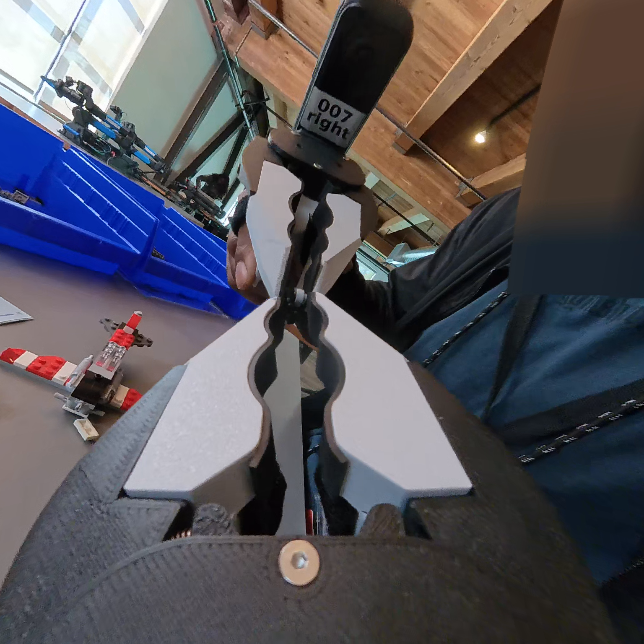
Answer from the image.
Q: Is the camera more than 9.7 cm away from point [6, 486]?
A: Yes
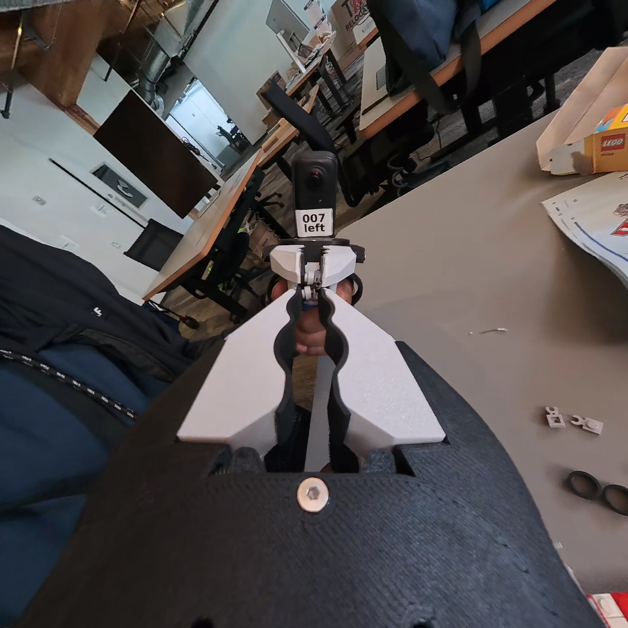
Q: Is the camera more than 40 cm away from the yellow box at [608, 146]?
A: No
